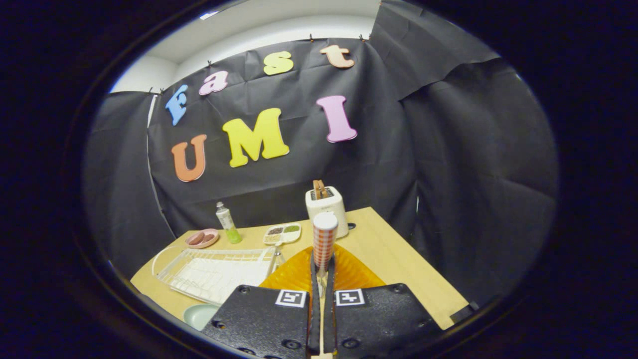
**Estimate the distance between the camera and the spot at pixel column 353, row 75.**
70.0cm

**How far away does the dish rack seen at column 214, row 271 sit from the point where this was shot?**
34.9cm

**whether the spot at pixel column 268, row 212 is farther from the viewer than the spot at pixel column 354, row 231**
Yep

